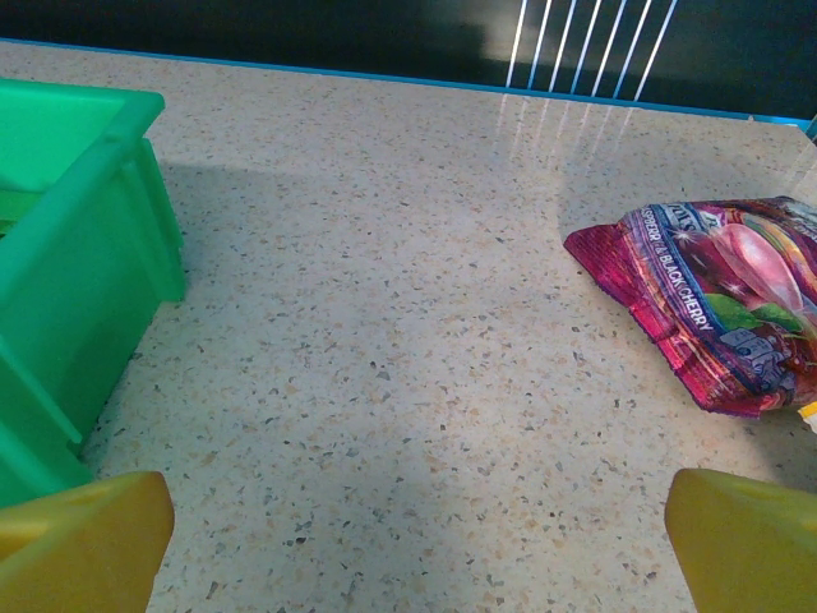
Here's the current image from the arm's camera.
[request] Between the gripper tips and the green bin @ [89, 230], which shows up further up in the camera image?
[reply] The green bin @ [89, 230]
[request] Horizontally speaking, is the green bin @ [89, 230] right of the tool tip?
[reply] No
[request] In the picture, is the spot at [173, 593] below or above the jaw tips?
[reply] Below
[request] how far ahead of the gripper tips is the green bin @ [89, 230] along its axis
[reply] Approximately 8.1 centimeters
